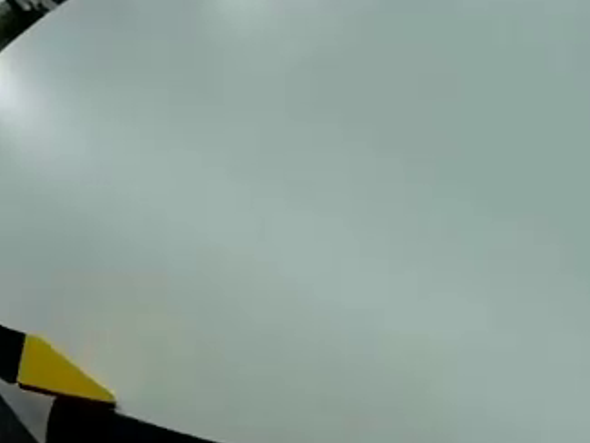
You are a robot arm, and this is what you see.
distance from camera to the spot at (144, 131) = 0.253 metres
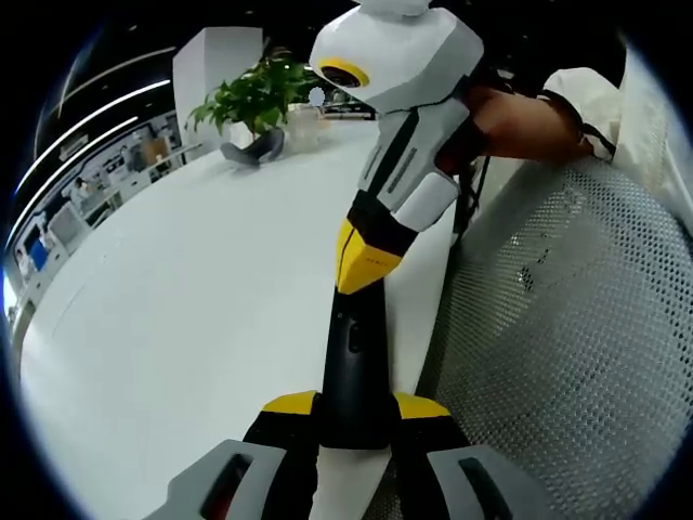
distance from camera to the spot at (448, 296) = 0.195 metres
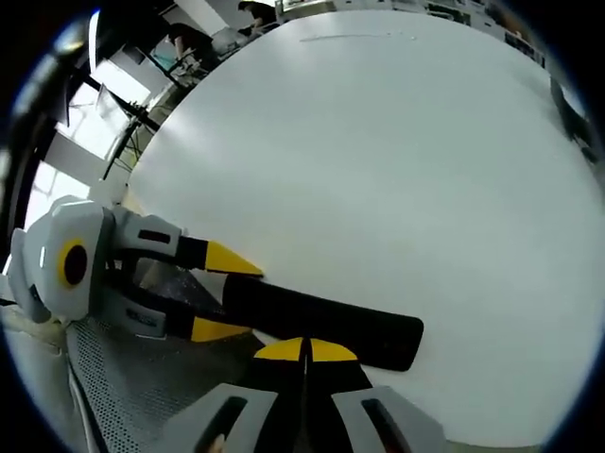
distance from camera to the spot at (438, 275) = 0.115 metres
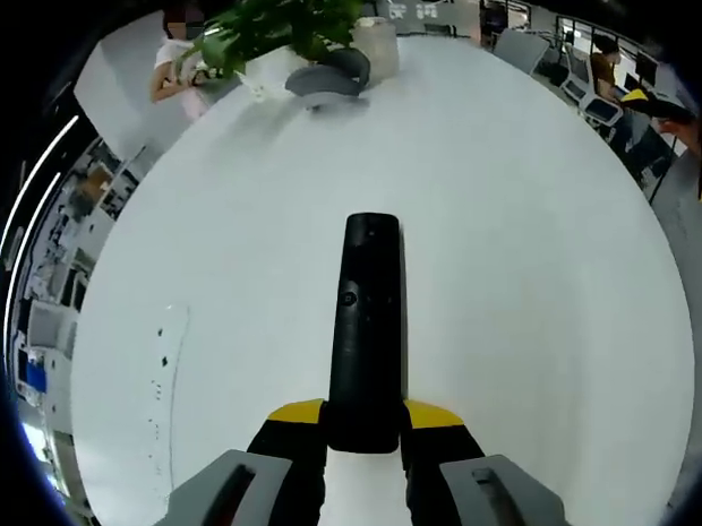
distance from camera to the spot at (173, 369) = 0.166 metres
